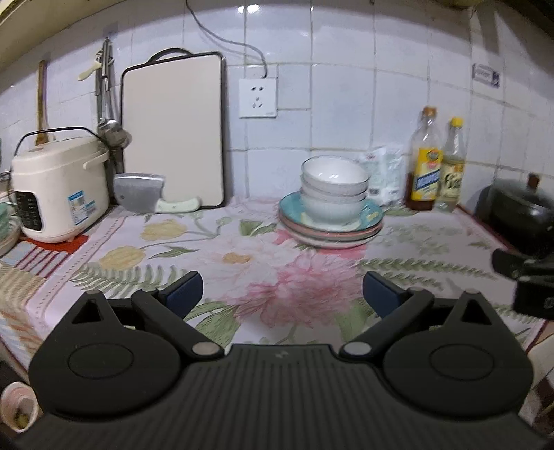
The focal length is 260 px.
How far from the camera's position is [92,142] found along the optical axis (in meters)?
0.470

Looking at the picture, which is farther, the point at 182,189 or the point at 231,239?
the point at 182,189

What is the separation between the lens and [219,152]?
0.560 m

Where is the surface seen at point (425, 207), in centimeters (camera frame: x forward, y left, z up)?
(58.4, -37.1, 1.8)

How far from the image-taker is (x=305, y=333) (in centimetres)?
27.4

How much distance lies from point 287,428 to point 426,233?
1.792ft

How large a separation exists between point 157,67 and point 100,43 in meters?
0.238

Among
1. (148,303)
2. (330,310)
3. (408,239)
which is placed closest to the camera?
(148,303)

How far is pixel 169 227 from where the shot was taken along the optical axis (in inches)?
19.94

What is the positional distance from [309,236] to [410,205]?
33.9 cm

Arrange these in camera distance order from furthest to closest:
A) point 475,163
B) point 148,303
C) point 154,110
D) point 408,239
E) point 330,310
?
point 475,163 → point 154,110 → point 408,239 → point 330,310 → point 148,303

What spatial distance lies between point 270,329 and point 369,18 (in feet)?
2.191

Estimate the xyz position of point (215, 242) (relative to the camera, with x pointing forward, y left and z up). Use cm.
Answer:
(46.2, 11.7, -5.1)

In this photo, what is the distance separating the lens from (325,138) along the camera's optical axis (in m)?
0.589

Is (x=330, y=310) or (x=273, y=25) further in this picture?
(x=273, y=25)

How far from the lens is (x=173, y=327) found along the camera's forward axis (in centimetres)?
6.9

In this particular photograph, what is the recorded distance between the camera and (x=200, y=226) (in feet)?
1.685

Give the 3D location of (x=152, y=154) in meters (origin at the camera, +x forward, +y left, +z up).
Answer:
(0.561, 0.308, 0.146)

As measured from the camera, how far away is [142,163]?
1.863 ft

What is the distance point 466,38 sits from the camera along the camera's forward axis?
0.442 meters

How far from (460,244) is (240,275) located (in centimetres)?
43.9

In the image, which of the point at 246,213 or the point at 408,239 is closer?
the point at 408,239

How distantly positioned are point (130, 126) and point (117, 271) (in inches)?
14.81
